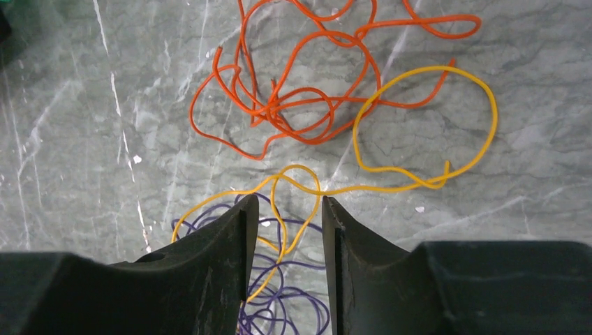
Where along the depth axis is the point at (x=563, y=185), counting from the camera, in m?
0.133 meters
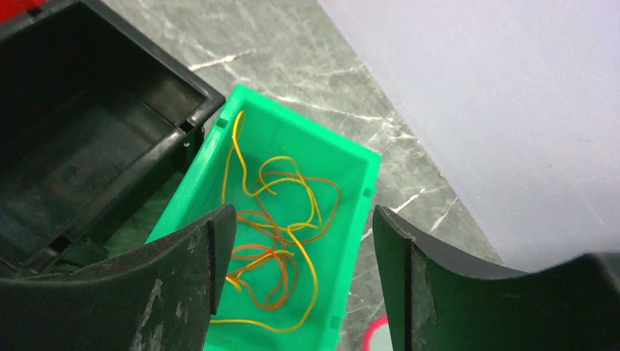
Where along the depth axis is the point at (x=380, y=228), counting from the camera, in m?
0.130 meters
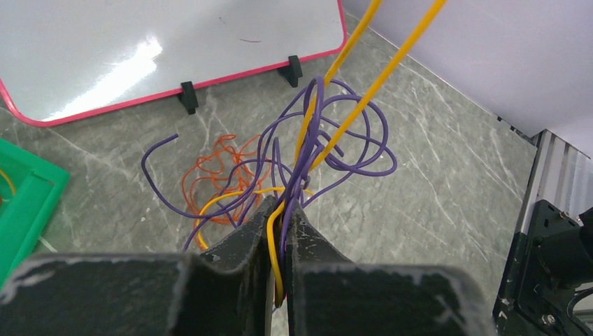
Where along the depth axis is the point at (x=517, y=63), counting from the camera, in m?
0.530 meters
